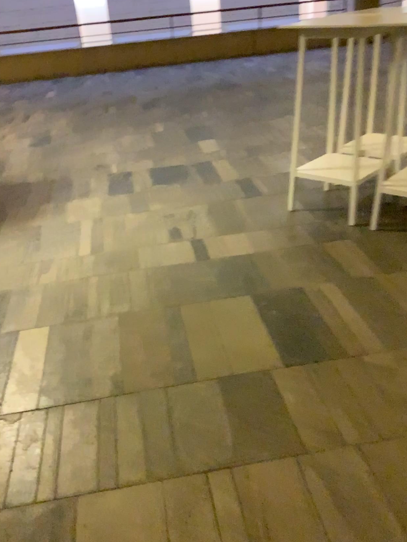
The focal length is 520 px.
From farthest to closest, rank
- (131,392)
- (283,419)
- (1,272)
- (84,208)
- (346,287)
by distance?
(84,208) → (1,272) → (346,287) → (131,392) → (283,419)

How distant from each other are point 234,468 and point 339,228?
78.2 inches

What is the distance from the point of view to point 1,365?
2353 millimetres

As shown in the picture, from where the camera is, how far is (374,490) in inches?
65.0

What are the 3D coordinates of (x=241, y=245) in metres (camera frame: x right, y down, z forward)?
(0.23, -0.16, 3.23)

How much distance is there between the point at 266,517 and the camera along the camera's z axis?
1.60 m

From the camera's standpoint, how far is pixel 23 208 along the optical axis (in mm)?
4072

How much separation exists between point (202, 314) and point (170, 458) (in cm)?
89

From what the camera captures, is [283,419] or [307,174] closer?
[283,419]

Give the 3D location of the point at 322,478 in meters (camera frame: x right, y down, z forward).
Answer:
(0.38, 0.67, 1.70)

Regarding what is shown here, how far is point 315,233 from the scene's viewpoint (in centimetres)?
330

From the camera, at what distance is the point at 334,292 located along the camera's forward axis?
268 centimetres

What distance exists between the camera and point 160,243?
3344 millimetres

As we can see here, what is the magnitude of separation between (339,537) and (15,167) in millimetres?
4411

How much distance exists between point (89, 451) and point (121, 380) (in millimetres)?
388

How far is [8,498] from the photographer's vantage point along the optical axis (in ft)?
5.66

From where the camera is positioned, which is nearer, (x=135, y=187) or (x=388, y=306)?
(x=388, y=306)

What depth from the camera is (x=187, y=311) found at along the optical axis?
2.62 metres

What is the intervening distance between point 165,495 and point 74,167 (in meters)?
3.74

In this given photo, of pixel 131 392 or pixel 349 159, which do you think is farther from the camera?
pixel 349 159

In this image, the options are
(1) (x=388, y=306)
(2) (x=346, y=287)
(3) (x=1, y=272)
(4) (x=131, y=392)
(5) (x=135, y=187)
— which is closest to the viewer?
(4) (x=131, y=392)

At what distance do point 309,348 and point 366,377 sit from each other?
28 cm

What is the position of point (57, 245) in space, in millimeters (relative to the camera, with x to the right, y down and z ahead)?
(-966, -168, 3436)
